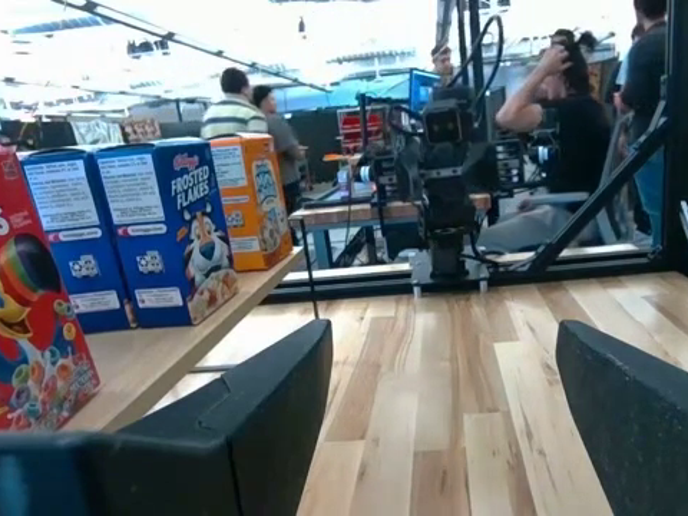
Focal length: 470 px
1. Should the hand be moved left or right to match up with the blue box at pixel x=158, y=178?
Left.
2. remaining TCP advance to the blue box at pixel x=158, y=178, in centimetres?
19.2 cm.
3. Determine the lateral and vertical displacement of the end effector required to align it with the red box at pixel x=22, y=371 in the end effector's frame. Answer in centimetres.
17.2 cm left and 5.4 cm down.
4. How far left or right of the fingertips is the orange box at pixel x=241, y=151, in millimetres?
148 mm left.
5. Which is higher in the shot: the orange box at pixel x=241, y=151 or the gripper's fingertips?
The orange box at pixel x=241, y=151.
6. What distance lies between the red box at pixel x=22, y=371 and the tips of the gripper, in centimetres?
19.3 cm.
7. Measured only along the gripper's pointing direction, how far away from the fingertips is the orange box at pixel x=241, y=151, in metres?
0.289 m.
